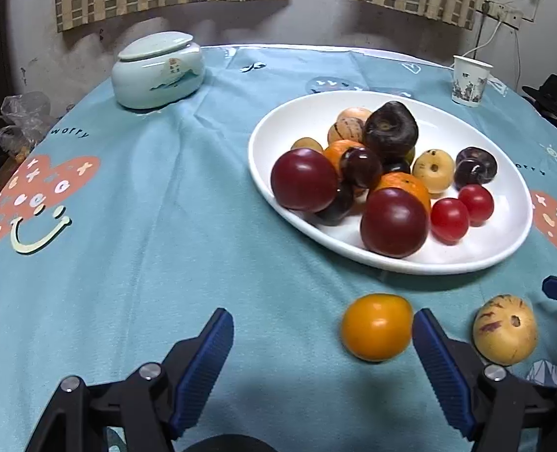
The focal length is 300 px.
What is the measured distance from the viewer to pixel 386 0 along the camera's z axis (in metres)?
0.723

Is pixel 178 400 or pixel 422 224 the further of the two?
pixel 422 224

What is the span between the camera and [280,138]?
0.269 m

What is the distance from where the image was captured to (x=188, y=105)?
0.348 metres

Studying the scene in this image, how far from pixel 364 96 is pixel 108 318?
33.2 cm

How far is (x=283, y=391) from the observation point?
5.41 inches

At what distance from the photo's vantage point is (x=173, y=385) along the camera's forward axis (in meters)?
0.073

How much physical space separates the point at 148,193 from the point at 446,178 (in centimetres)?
24.7

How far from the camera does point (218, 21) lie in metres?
0.876

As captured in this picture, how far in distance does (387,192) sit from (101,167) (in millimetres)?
265

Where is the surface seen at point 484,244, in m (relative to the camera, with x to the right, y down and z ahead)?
(0.157, 0.013, 0.191)

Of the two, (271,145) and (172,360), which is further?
(271,145)

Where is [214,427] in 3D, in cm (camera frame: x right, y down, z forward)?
(-3.5, 9.8, 12.2)

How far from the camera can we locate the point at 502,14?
0.728 m

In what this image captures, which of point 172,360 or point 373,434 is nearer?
point 172,360

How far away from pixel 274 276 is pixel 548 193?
0.343 meters

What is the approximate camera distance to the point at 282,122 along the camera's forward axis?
0.916 feet

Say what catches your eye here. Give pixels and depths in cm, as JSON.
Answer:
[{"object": "teal tablecloth", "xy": [136, 236], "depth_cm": 20.5}, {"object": "pale lidded ceramic jar", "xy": [156, 70], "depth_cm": 31.7}, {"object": "paper cup", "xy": [470, 79], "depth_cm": 38.1}, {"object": "orange tomato-like fruit", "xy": [377, 326], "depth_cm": 13.1}, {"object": "white oval plate", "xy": [498, 250], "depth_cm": 16.5}]
